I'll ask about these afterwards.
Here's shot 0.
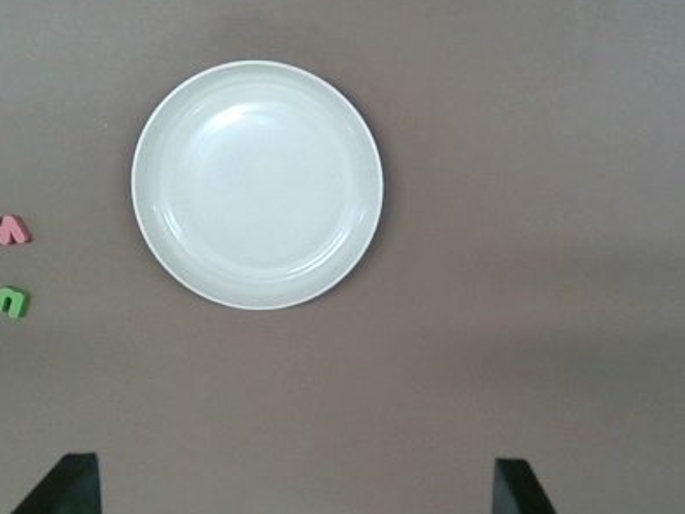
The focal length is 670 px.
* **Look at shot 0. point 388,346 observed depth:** 58.3 cm
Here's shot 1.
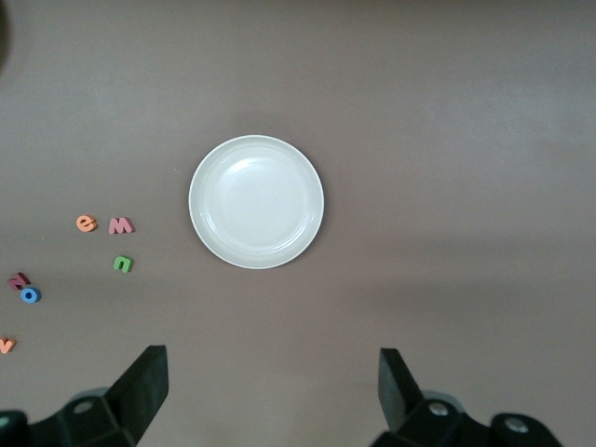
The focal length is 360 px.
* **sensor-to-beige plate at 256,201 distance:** 55.0 cm
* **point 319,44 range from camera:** 51.5 cm
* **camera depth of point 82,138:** 53.8 cm
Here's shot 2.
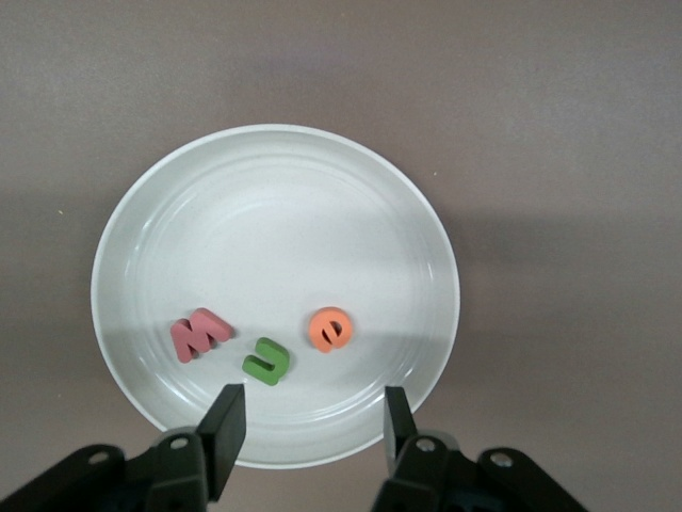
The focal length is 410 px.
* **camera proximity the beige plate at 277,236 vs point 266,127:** Point 266,127
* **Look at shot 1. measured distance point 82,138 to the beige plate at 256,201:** 27.8 cm
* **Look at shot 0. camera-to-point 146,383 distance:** 59.1 cm
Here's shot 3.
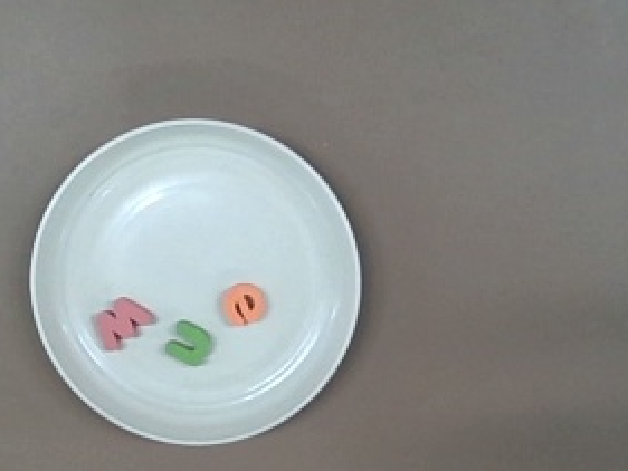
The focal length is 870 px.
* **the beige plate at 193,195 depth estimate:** 53.0 cm
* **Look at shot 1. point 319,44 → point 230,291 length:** 39.9 cm
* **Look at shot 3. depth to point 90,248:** 52.7 cm
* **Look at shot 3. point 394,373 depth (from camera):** 55.2 cm
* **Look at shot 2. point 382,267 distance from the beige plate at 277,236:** 6.3 cm
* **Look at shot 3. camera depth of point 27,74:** 52.4 cm
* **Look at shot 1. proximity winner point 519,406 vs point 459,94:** Point 459,94
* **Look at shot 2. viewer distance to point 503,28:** 22.0 cm
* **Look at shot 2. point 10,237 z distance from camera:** 23.1 cm
